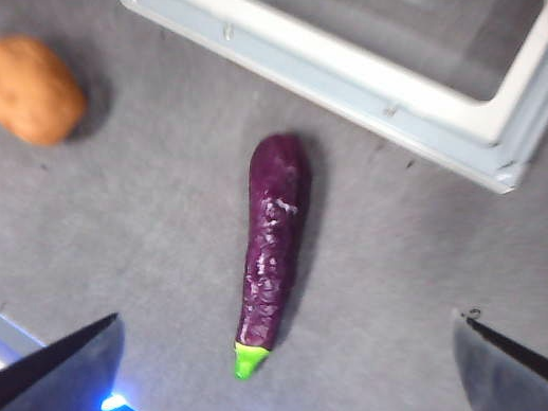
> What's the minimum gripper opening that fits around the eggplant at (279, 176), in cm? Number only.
3.5
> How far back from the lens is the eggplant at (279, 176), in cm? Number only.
31.4
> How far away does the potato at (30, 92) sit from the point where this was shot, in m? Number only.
0.328
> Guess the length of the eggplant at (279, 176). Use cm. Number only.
15.1
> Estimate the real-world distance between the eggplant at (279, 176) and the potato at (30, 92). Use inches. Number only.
7.2
